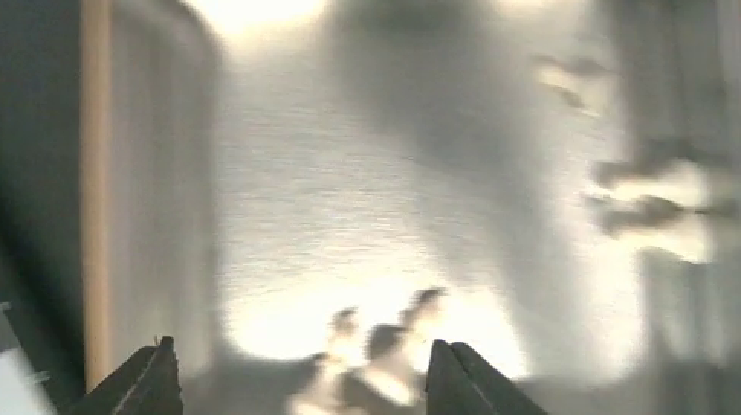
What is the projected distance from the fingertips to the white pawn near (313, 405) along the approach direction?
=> 74 mm
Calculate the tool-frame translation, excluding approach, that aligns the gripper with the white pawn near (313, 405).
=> right by 5 mm / down by 86 mm
